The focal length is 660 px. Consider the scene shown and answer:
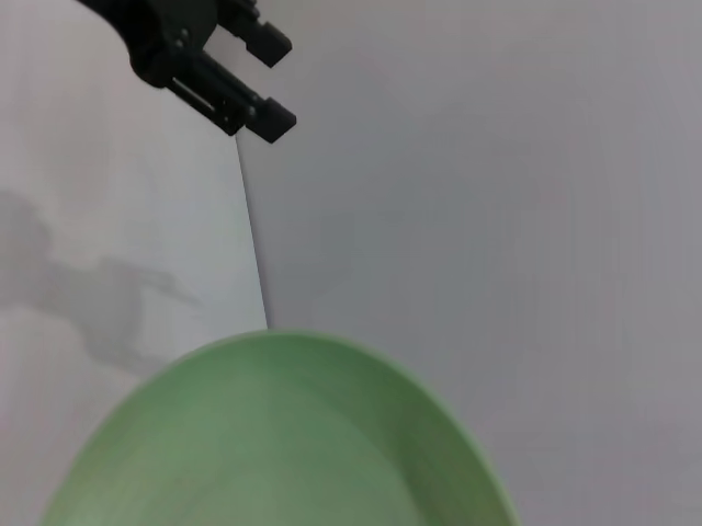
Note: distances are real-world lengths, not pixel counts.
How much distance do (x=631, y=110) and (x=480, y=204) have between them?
120 millimetres

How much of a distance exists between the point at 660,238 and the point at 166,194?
1.394 feet

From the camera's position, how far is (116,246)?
1.777ft

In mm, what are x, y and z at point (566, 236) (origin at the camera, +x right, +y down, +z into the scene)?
(139, -19, 446)

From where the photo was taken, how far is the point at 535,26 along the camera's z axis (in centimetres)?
50.5

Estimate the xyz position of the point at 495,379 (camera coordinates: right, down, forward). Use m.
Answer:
(0.093, 0.079, 0.454)

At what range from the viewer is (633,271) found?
40.9 centimetres

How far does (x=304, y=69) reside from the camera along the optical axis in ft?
2.303

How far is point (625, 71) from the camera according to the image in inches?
17.54

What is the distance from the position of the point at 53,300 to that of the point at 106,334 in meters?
0.044

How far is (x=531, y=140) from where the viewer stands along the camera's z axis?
1.585ft

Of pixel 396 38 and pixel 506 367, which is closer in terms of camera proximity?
pixel 506 367

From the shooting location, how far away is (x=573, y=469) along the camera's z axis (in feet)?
1.323

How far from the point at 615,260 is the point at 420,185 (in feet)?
0.590

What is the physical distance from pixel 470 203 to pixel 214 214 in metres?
0.274

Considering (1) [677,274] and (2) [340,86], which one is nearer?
(1) [677,274]

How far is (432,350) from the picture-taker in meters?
0.496

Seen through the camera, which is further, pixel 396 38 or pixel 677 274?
pixel 396 38

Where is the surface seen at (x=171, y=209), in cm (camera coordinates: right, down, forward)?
(-17.3, -5.1, 61.6)

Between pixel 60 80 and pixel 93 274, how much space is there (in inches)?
8.10

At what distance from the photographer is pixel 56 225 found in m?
0.507
